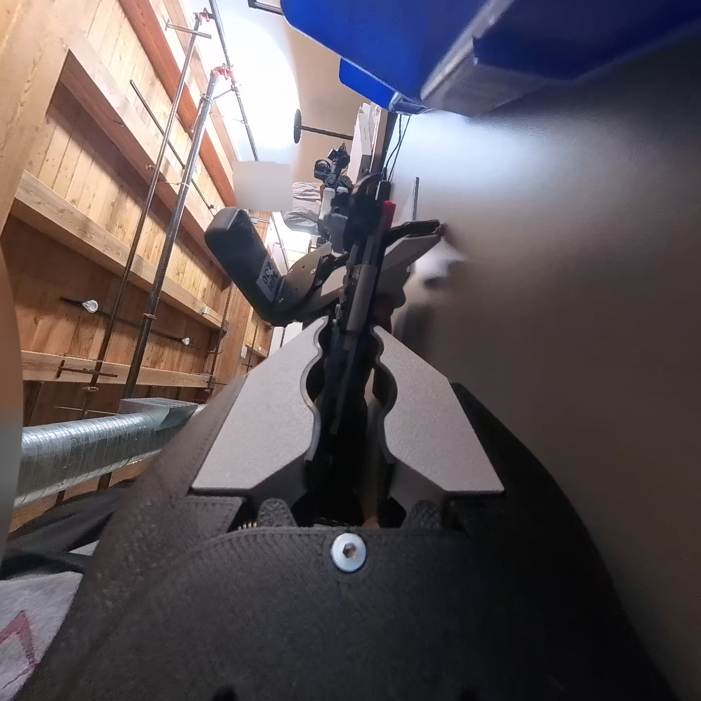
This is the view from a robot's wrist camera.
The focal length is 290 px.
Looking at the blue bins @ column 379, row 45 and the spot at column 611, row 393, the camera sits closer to the spot at column 611, row 393.
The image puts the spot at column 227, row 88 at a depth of 3.982 m.
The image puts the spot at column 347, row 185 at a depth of 1.384 m.
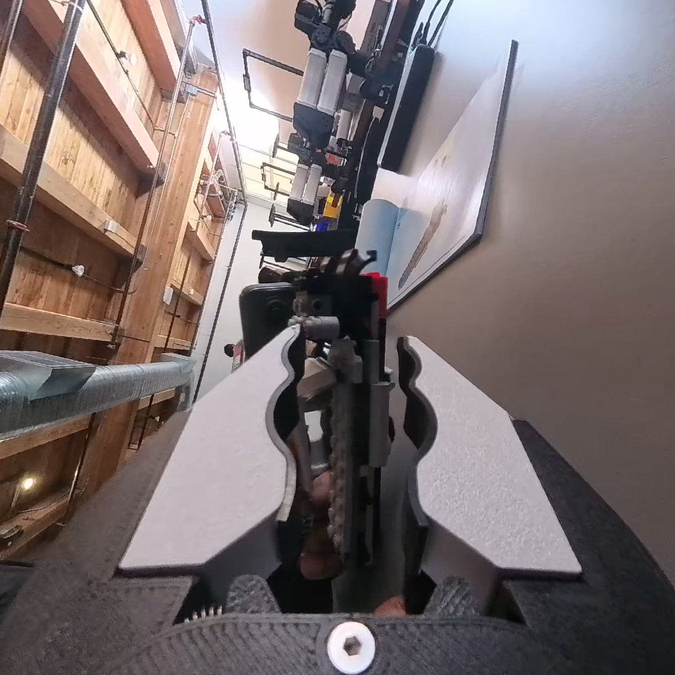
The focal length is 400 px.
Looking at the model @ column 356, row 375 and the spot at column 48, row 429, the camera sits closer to the model @ column 356, row 375.
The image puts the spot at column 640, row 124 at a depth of 0.127 m.
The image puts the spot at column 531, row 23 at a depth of 0.235 m.
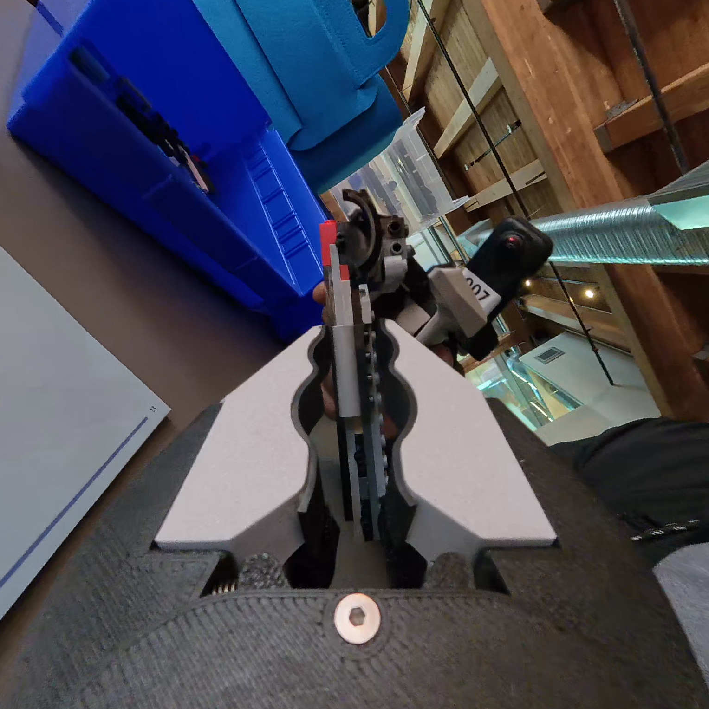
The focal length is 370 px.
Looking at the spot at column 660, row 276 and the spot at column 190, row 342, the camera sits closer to the spot at column 190, row 342.
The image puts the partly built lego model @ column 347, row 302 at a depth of 0.132 m.
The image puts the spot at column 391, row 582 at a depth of 0.298 m.
